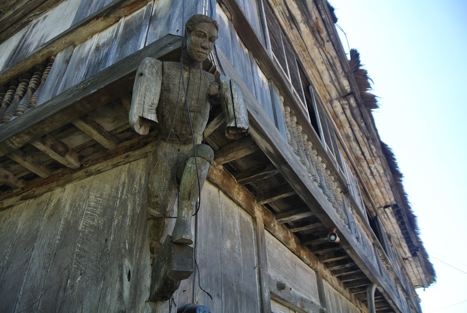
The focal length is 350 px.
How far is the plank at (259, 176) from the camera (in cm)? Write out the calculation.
Endpoints: (236, 180), (276, 168)
True span ≈ 35.9 cm
Apparent span = √((276 - 236)² + (180 - 168)²) = 42 px
Distance from the camera = focal length × true span / apparent span = 350 × 35.9 / 42 = 299.2 cm
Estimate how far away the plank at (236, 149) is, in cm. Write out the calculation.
Endpoints: (213, 160), (256, 144)
True span ≈ 36.1 cm
Apparent span = √((256 - 213)² + (160 - 144)²) = 46 px
Distance from the camera = focal length × true span / apparent span = 350 × 36.1 / 46 = 274.7 cm
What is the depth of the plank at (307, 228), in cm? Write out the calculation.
Endpoints: (290, 231), (321, 224)
True span ≈ 36.5 cm
Apparent span = √((321 - 290)² + (231 - 224)²) = 32 px
Distance from the camera = focal length × true span / apparent span = 350 × 36.5 / 32 = 399.2 cm
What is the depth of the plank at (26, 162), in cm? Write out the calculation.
Endpoints: (12, 152), (50, 175)
True span ≈ 35.2 cm
Apparent span = √((50 - 12)² + (175 - 152)²) = 44 px
Distance from the camera = focal length × true span / apparent span = 350 × 35.2 / 44 = 280.0 cm
